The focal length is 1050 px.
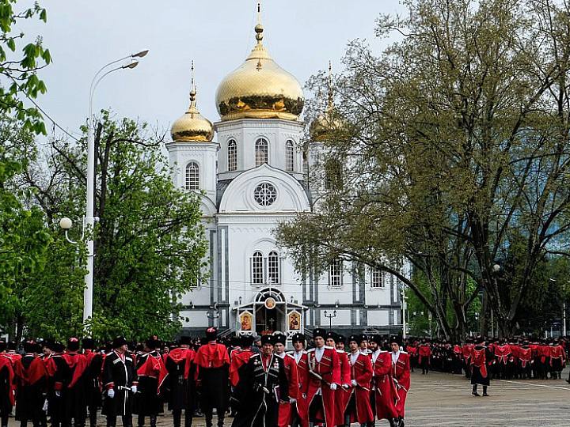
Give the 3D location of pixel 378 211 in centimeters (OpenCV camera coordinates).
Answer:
(317, -7, 3570)

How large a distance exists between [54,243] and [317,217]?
1715cm

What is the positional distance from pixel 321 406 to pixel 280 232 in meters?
27.9

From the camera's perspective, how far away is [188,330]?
232ft

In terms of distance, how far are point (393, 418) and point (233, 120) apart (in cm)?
5783

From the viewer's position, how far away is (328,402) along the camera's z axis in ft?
52.4

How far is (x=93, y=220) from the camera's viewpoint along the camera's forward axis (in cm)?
2483

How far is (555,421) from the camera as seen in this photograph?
18.0 meters

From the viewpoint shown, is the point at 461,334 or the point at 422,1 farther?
the point at 461,334

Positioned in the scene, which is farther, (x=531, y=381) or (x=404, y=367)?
(x=531, y=381)

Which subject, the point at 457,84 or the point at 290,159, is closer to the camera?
the point at 457,84

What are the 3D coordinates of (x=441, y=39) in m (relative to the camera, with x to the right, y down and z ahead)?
(5.04, -5.60, 33.77)

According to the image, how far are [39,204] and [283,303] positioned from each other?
3246cm

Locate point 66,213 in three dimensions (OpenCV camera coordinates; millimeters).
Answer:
(-6739, 12, 32225)

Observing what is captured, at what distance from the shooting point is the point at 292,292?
7019cm

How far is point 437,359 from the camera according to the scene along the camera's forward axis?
48683mm

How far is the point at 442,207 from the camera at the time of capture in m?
35.0

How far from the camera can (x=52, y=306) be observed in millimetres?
28710

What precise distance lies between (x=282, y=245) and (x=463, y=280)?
758cm

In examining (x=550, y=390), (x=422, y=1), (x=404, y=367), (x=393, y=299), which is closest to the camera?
(x=404, y=367)

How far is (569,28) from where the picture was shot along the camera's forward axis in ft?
106

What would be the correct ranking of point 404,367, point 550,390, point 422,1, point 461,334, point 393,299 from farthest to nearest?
point 393,299 → point 461,334 → point 422,1 → point 550,390 → point 404,367

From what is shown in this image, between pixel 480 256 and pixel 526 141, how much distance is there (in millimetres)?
4103
